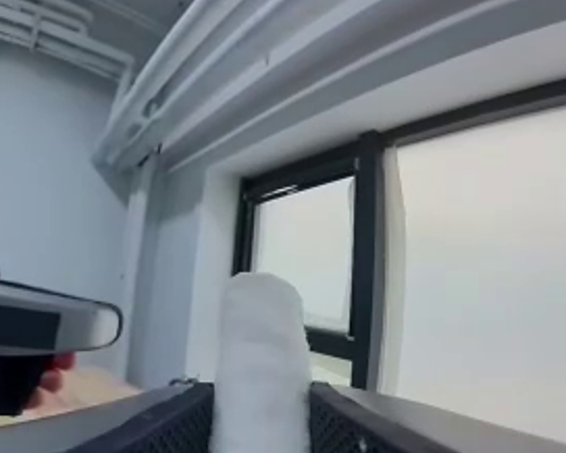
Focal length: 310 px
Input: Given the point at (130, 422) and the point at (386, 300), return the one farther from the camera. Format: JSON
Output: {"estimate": "point at (386, 300)"}
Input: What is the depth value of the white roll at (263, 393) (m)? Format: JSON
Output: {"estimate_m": 0.099}
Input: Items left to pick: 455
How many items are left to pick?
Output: There are 455 items left to pick.
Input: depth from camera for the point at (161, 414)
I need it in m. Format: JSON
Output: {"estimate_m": 0.078}
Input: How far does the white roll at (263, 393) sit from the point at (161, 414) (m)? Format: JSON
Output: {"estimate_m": 0.035}
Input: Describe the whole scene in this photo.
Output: The view looks up inside a pale room, with pipes running along the top of the walls and a dark-framed window letting in bright light. A white, rounded, upright object stands at the bottom centre between dark gripper parts. At the left edge, some fingers are visible beneath a dark and silver device.
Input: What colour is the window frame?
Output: Black or very dark grey
